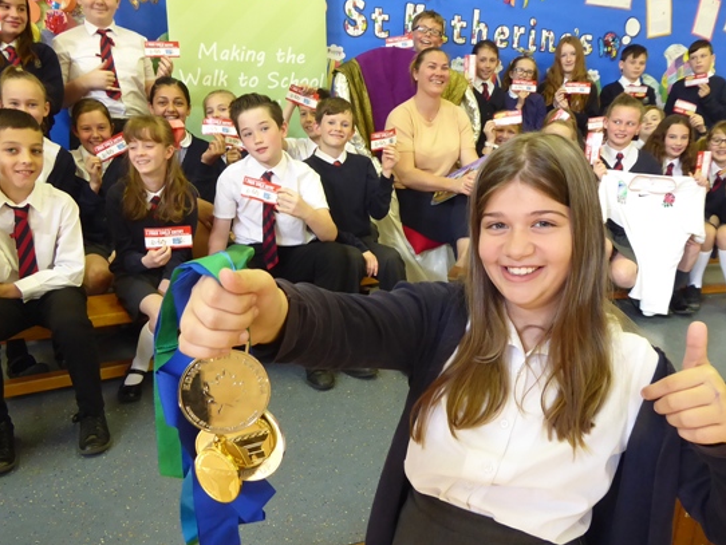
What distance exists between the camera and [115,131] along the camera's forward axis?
296cm

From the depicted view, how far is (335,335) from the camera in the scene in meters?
0.83

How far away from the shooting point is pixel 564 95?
4355 mm

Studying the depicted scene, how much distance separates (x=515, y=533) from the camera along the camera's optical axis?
0.92 m

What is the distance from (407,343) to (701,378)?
43cm

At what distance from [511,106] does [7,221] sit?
338 cm

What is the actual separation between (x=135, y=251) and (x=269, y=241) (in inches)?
23.7

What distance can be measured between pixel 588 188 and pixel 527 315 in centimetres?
23

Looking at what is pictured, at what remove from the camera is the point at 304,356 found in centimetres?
81

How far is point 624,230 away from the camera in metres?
3.48

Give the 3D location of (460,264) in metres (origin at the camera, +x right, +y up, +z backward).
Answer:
(0.46, 0.04, -2.71)

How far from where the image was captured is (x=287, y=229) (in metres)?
2.75

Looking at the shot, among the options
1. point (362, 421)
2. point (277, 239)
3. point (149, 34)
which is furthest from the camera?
point (149, 34)

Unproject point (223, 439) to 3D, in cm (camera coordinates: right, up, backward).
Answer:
(-19, -23, -76)

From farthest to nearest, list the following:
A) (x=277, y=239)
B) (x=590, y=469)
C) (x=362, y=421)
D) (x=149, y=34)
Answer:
(x=149, y=34)
(x=277, y=239)
(x=362, y=421)
(x=590, y=469)

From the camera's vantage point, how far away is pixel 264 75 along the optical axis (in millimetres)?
3635

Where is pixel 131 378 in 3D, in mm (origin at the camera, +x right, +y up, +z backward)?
(-979, -448, -2352)

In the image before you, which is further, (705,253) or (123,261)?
(705,253)

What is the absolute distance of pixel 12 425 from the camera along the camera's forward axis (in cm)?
201

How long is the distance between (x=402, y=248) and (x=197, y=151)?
4.47 ft

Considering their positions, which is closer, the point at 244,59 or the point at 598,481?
the point at 598,481

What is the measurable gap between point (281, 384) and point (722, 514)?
1.89 meters

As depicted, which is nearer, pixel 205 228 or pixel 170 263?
pixel 170 263
